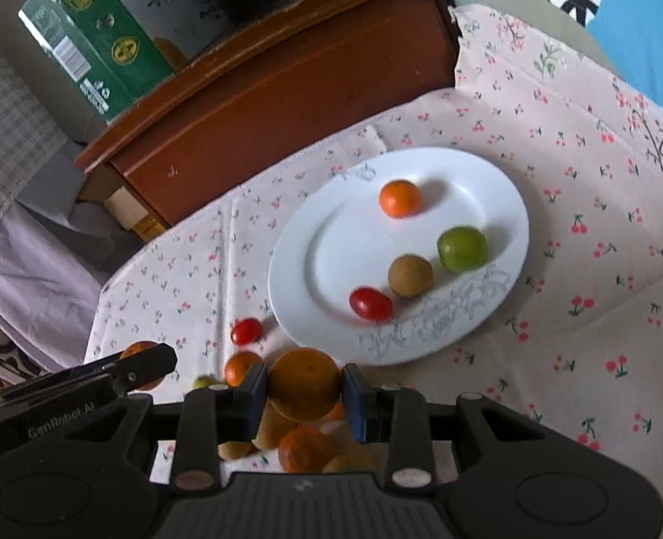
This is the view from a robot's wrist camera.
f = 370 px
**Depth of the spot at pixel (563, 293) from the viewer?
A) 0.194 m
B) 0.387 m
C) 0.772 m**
A

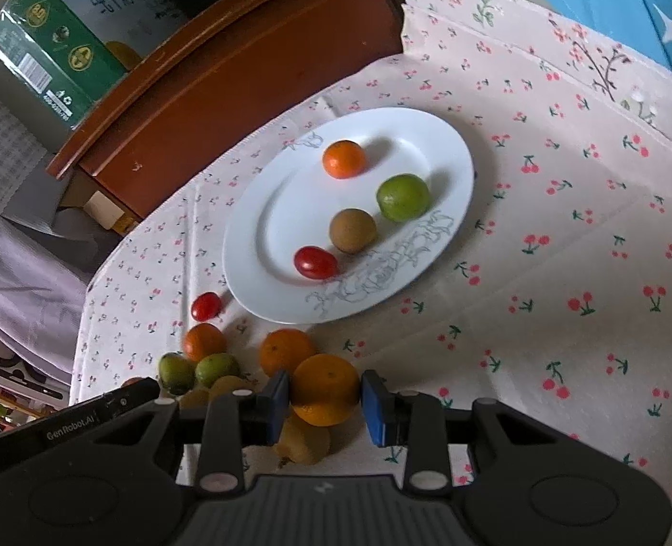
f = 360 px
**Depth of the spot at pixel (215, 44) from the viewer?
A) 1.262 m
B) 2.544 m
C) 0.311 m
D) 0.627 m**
C

